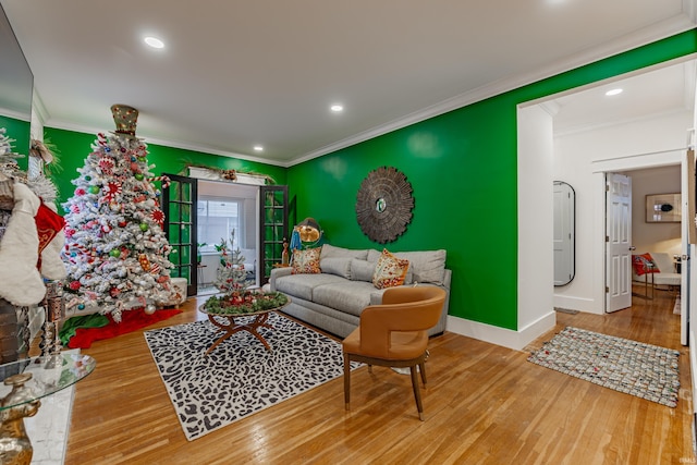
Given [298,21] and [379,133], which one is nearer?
[298,21]

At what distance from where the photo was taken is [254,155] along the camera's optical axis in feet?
20.0

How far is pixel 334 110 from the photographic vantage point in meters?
3.88

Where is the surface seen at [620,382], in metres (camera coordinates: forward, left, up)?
(2.37, -2.17, -1.20)

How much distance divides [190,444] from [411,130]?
157 inches

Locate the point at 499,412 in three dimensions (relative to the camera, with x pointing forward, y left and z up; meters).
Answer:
(2.01, -1.02, -1.22)

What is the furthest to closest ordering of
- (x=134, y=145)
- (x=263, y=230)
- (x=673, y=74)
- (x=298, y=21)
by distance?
(x=263, y=230), (x=134, y=145), (x=673, y=74), (x=298, y=21)

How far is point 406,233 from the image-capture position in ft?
13.7

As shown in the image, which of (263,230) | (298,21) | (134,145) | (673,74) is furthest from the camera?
(263,230)

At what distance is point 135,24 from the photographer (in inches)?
88.3

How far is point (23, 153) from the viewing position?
7.66ft

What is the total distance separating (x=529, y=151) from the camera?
10.7 feet

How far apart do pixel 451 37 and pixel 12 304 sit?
3.44 m

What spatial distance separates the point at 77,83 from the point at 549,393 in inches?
209

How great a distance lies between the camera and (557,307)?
4613mm

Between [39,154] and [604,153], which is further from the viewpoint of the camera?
[604,153]

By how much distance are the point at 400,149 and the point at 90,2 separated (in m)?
3.36

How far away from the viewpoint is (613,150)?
418cm

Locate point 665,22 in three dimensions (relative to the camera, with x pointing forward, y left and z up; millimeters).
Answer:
(2172, -2329, 1542)

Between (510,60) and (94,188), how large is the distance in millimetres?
4801

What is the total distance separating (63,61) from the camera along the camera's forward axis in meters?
2.75

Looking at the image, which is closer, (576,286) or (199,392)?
(199,392)

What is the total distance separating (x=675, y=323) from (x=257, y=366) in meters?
5.11
